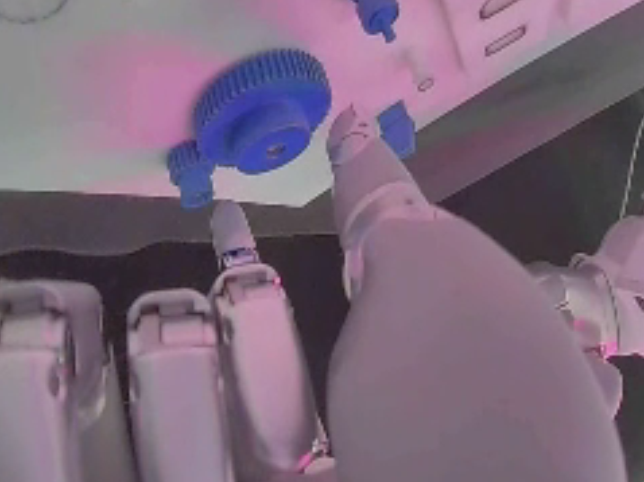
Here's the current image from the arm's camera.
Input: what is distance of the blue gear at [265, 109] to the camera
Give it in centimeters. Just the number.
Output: 13.6
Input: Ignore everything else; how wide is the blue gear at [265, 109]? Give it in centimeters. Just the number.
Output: 5.6
